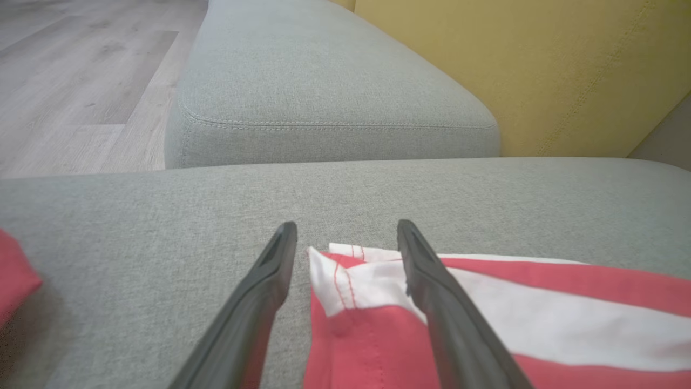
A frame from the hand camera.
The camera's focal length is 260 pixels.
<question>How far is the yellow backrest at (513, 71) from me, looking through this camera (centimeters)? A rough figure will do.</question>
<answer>49 cm</answer>
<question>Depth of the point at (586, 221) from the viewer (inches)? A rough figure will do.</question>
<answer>8 in</answer>
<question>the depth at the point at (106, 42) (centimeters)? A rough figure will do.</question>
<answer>135 cm</answer>
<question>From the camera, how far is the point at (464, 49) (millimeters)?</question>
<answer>598 mm</answer>
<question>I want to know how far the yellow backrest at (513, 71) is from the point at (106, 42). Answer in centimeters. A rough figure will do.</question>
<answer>193 cm</answer>
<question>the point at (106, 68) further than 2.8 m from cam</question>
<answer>No</answer>
